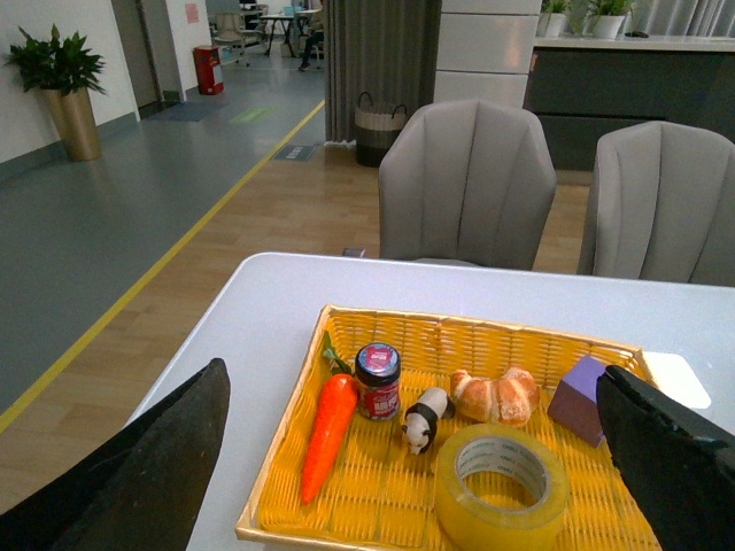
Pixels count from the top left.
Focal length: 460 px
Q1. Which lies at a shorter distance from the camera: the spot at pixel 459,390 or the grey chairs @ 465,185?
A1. spot at pixel 459,390

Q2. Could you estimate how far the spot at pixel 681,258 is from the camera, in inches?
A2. 38.7

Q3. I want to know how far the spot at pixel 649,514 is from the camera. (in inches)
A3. 3.3

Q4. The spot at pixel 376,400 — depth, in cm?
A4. 47.8

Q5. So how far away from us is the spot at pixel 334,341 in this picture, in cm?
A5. 56.1

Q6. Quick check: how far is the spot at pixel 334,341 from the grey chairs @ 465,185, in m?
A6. 0.624

